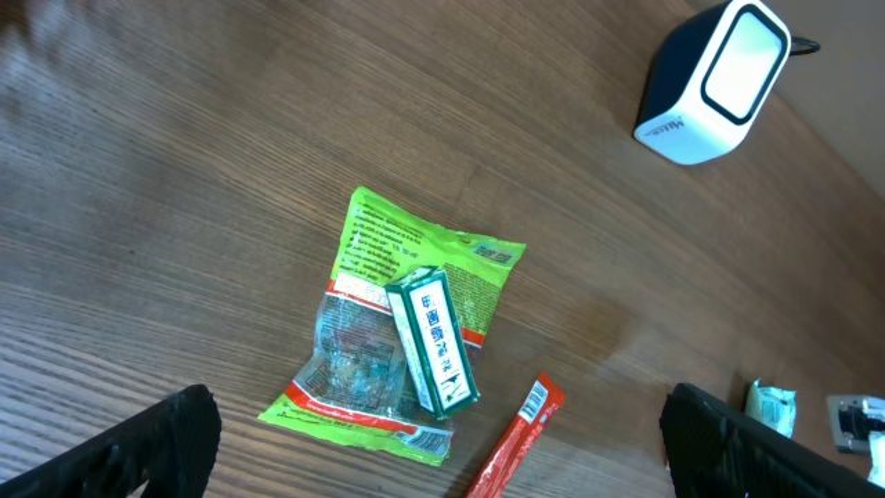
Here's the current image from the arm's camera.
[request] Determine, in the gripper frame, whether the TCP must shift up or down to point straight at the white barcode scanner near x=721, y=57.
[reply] Up.
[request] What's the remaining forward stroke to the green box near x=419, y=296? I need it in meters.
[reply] 0.17 meters.
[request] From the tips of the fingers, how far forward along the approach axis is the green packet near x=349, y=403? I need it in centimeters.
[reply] 14 centimeters.
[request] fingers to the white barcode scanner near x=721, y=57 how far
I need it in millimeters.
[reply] 412 millimeters.
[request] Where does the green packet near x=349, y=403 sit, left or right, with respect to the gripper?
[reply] Left.
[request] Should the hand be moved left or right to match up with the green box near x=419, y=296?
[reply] Left.
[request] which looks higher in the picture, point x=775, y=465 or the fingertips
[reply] The fingertips.
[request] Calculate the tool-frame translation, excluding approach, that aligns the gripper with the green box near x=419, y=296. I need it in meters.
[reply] 0.01 meters left / 0.08 meters down.
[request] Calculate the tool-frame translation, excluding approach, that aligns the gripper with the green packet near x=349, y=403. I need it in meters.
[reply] 0.06 meters left / 0.14 meters down.
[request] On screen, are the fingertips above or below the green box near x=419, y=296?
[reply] Below.
